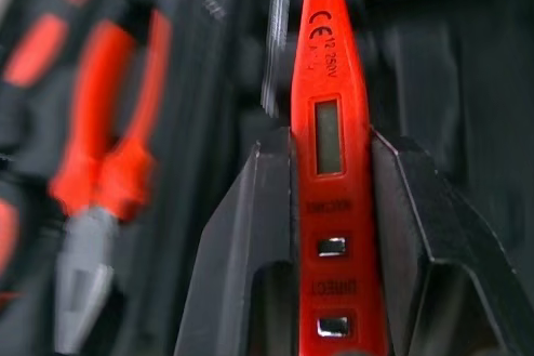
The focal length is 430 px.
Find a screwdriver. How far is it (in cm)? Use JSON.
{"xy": [341, 295], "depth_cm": 7.8}
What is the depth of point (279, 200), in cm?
6.8
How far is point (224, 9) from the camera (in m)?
0.173
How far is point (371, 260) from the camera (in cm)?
7.8
